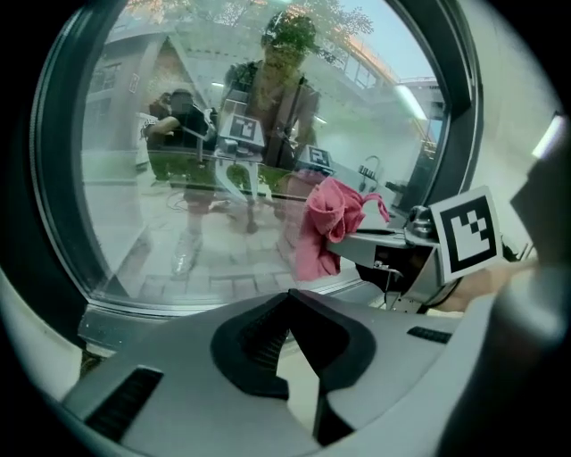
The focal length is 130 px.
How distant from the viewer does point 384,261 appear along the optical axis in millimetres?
118

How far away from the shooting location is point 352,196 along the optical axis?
159mm

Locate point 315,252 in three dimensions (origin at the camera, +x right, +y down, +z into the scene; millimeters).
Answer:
(36, 33, 172)

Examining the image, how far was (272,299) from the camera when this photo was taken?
3.61 inches

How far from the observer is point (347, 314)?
6.4cm

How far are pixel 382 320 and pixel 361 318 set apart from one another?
11mm

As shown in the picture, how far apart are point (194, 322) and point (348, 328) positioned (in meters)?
0.077

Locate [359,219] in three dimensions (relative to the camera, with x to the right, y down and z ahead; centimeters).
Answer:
(8.9, -1.0, 15.6)

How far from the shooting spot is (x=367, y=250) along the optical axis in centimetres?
12.5

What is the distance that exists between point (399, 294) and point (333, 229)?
0.337ft

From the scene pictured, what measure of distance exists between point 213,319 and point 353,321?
0.240 ft

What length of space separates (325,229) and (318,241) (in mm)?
25

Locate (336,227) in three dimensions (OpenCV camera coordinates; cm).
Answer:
(5.5, 0.1, 14.7)

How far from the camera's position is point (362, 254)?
129mm

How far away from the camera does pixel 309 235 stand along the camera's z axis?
0.169 meters

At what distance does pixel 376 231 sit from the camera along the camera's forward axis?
0.168 metres

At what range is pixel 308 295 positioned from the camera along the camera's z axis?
0.093 m

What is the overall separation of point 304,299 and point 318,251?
0.091 meters
